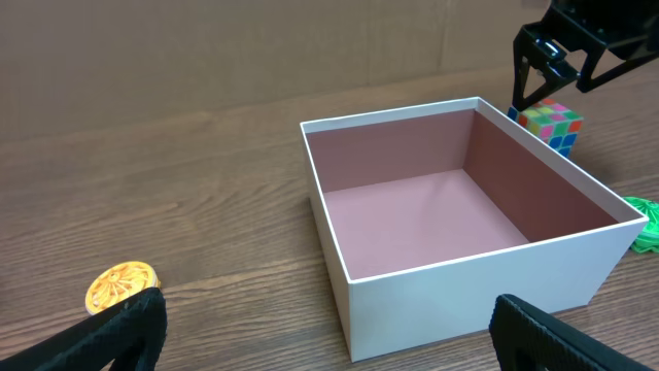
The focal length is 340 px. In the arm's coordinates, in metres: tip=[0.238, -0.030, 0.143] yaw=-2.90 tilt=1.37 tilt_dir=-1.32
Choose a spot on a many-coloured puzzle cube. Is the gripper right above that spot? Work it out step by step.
Many-coloured puzzle cube: at (548, 119)
Spot straight below the gripper: below the picture
Gap right in the picture ~ 0.240 m
Gap up in the picture ~ 0.288 m
Picture right, in the arm's axes = (cos(yaw), sin(yaw)) = (cos(-2.90), sin(-2.90)) = (-0.971, -0.239)
Picture up, in the arm's axes = (-sin(yaw), cos(yaw)) = (0.239, -0.971)
Move = gap right * picture right + gap up * picture up = 0.240 * (-0.971, -0.239) + 0.288 * (0.239, -0.971) = (-0.164, -0.337) m
Target = tip + move = (0.238, -0.030) + (-0.164, -0.337) = (0.074, -0.367) m
Length of the move = sqrt((-0.164)**2 + (-0.337)**2) = 0.375 m
Lined up (within 0.02 m)? 0.375 >= 0.02, so no
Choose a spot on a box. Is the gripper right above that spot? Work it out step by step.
Box: at (463, 216)
Spot straight below the gripper: below the picture
Gap right in the picture ~ 0.127 m
Gap up in the picture ~ 0.192 m
Picture right, in the arm's axes = (cos(yaw), sin(yaw)) = (cos(-2.90), sin(-2.90)) = (-0.971, -0.239)
Picture up, in the arm's axes = (-sin(yaw), cos(yaw)) = (0.239, -0.971)
Move = gap right * picture right + gap up * picture up = 0.127 * (-0.971, -0.239) + 0.192 * (0.239, -0.971) = (-0.077, -0.217) m
Target = tip + move = (0.238, -0.030) + (-0.077, -0.217) = (0.161, -0.247) m
Length of the move = sqrt((-0.077)**2 + (-0.217)**2) = 0.230 m
Lined up (within 0.02 m)? 0.230 >= 0.02, so no
